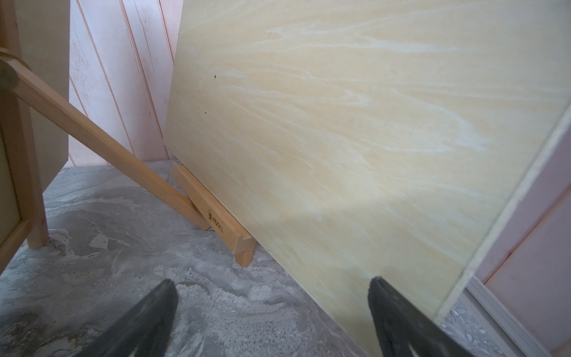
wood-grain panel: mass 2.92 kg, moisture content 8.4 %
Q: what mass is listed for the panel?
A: The listed mass is 2.92 kg.
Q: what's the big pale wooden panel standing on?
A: It's standing on a grey, marbled-looking floor.
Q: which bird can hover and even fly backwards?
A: the hummingbird
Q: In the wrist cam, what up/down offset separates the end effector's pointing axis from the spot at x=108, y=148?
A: Up by 2 centimetres
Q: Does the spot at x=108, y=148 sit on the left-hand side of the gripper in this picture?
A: Yes
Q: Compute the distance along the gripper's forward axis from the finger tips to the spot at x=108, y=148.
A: 12 centimetres
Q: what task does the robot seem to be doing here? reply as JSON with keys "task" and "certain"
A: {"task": "possibly approaching or handling wooden furniture or panels", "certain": false}
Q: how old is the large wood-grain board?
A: I can't tell its age from a photo.
